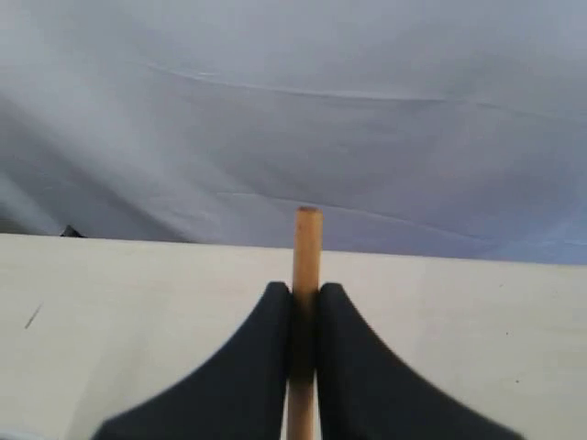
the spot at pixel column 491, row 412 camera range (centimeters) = 26.0
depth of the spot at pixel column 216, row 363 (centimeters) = 7.7
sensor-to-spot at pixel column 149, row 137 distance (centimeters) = 68.9
